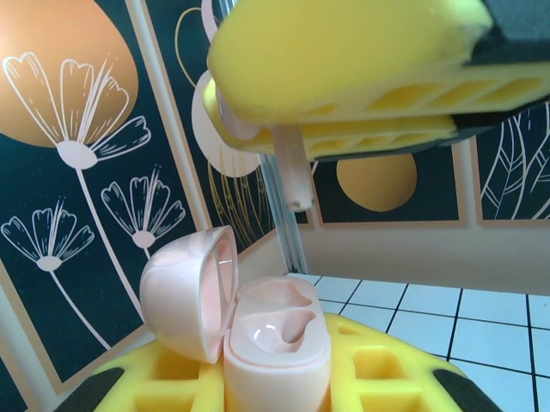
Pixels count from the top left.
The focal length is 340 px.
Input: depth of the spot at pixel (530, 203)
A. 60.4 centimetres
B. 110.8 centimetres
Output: A
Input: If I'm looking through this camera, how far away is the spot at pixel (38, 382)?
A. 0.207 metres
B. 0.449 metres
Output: B
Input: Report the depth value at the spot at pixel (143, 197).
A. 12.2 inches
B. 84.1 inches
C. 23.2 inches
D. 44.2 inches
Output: C
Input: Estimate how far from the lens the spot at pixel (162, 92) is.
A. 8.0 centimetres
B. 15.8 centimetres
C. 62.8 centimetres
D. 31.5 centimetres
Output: C
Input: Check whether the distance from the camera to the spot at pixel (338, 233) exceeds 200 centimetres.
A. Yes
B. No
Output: B
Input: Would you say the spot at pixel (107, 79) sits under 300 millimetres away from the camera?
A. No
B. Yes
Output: A
